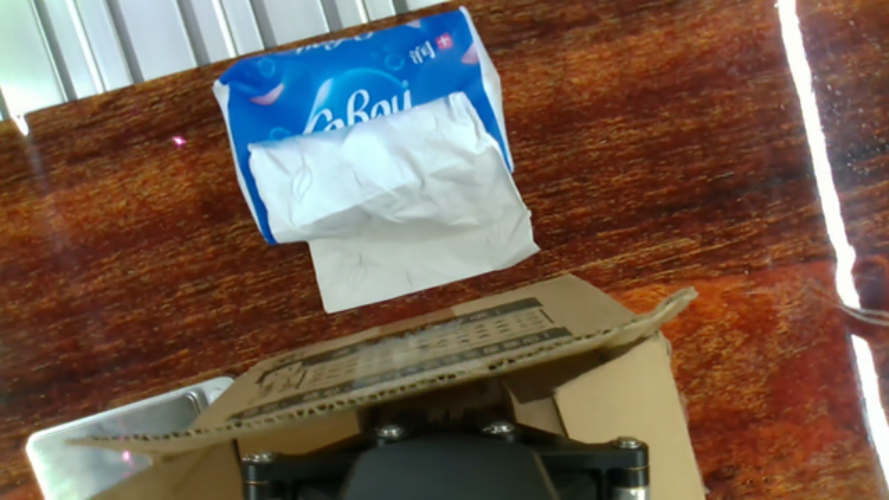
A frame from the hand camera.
If the blue-and-white tissue packet were picked up and set down at the box @ (x=542, y=346), which way would it have moved across the image: left or right? -> right
Does the blue-and-white tissue packet measure more than 30 cm in width? Answer yes or no. -> no
From where the camera sits, is the blue-and-white tissue packet closer or farther than the box @ (x=542, y=346)? -> farther
Up or down: where is the box @ (x=542, y=346) in the image relative to the blue-and-white tissue packet? -> down
